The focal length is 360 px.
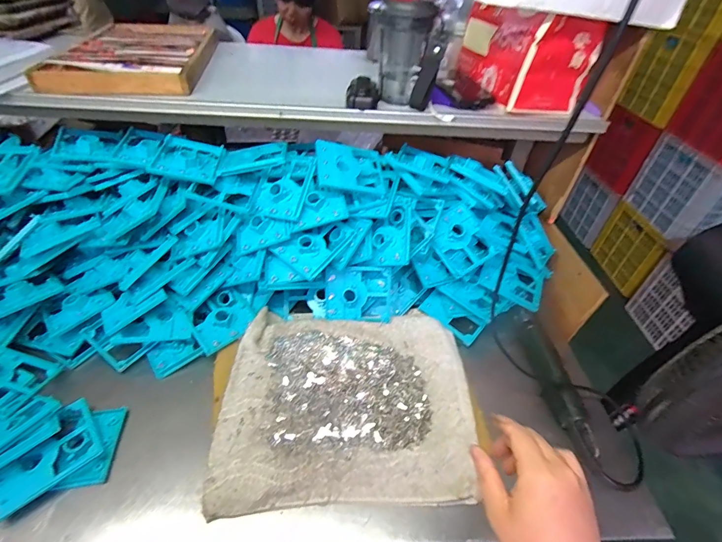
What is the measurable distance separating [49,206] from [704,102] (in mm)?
2142

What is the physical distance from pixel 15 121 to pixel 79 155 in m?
0.478

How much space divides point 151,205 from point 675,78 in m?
2.110

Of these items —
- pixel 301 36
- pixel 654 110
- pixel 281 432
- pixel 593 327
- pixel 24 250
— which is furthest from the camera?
pixel 593 327

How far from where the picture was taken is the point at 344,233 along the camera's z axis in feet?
2.038

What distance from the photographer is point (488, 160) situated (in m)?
0.826

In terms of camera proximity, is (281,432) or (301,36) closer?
(281,432)

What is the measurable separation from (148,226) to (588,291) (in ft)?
2.521

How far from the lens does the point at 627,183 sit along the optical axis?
1.837 metres

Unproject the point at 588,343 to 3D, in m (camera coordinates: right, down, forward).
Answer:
(1.198, 0.383, 1.923)

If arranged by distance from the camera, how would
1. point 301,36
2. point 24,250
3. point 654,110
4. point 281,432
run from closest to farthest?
point 281,432
point 24,250
point 301,36
point 654,110

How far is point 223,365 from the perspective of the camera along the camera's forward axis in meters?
0.559

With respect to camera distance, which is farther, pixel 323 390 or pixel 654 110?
pixel 654 110

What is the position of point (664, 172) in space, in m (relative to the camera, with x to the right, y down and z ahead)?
(1.361, -0.441, 1.636)

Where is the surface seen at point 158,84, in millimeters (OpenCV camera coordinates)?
(-336, -309, 606)

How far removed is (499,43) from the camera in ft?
1.942

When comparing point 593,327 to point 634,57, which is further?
point 593,327

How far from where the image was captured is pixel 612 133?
1.901 metres

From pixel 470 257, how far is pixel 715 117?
148.5 cm

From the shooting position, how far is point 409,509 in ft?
1.510

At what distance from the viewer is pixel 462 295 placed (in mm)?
673

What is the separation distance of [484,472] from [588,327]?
1965 millimetres

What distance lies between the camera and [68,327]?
1.886 feet
